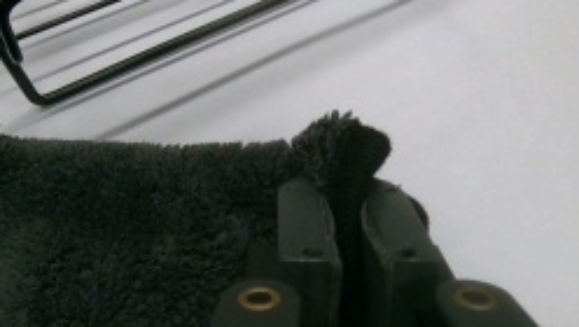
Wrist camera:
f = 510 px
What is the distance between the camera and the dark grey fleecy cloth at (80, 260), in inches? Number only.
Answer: 4.9
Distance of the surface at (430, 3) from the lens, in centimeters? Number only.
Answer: 22.8
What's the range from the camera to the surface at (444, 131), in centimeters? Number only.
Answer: 19.1
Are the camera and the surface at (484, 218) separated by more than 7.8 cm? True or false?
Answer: true
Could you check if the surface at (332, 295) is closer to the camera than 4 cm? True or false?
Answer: false
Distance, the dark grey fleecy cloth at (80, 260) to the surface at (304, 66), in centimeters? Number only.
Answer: 11.7
